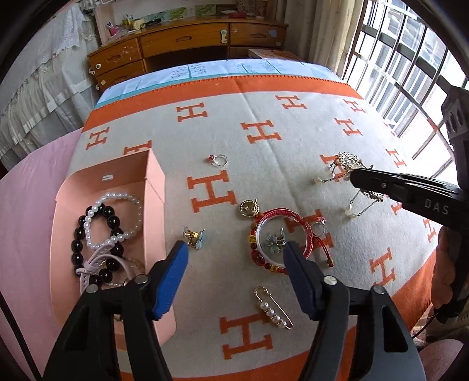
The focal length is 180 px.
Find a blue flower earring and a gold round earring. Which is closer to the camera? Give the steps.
Blue flower earring: pixel (194, 236), depth ≈ 15.5 cm
Gold round earring: pixel (249, 207), depth ≈ 18.0 cm
Compare the depths: 15.5 < 18.0
Closer to the camera: blue flower earring
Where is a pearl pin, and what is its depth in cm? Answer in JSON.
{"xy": [274, 309], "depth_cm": 13.7}
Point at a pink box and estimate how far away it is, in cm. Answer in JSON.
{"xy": [154, 187], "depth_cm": 15.6}
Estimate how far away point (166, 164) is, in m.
0.206
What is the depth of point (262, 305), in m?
0.135
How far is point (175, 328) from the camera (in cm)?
12.4
